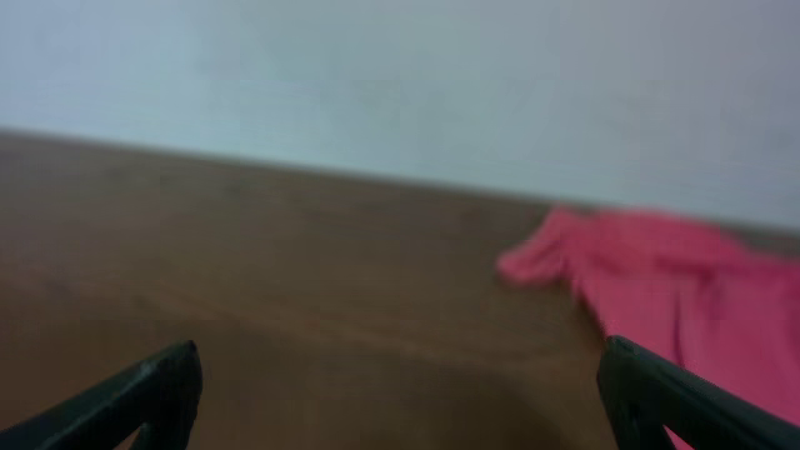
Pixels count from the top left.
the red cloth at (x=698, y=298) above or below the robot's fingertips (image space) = above
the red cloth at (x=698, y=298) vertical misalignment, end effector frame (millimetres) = down: 124
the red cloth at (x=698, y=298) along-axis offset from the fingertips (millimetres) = 209
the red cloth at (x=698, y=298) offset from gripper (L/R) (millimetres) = right: 250
